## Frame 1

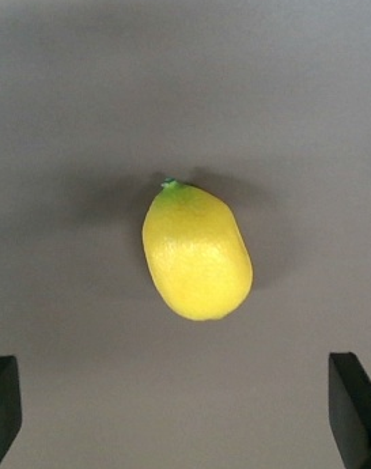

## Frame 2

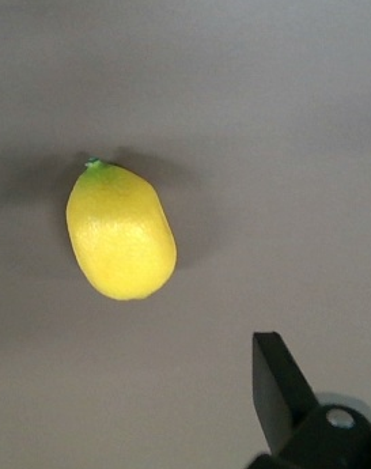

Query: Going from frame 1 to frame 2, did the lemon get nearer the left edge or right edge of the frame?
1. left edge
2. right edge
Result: 1
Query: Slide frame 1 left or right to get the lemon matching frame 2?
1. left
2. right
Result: 1
